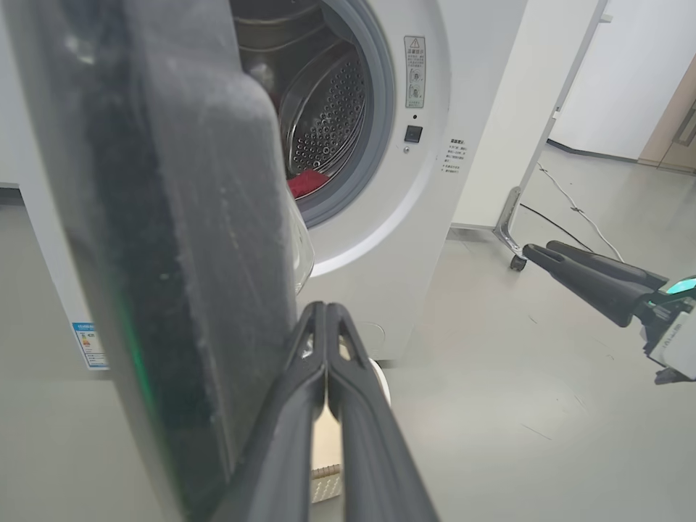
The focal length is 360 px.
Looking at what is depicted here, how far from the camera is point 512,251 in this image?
1.160 meters

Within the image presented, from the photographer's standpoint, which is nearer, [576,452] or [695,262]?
[576,452]

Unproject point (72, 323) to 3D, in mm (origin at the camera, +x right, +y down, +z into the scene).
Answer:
(-408, 94, 499)

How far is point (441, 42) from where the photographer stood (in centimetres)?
39.2

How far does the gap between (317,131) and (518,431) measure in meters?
0.670

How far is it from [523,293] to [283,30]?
0.907 m

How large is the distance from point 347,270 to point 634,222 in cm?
188.7

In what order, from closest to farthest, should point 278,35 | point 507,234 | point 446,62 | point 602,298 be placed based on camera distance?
point 602,298
point 446,62
point 278,35
point 507,234

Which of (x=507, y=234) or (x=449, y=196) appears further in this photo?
(x=507, y=234)

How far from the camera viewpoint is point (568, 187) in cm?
205.3

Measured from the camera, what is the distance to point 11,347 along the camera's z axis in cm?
58.0

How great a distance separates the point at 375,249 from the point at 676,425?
754mm

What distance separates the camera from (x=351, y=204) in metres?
0.501

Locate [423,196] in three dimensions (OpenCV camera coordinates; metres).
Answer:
(0.103, -0.088, 0.494)

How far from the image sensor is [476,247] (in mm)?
1221

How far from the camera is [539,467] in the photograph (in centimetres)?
59.5

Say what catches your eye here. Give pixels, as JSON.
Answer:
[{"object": "cable", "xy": [578, 210]}]

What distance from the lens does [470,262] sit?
1137 millimetres
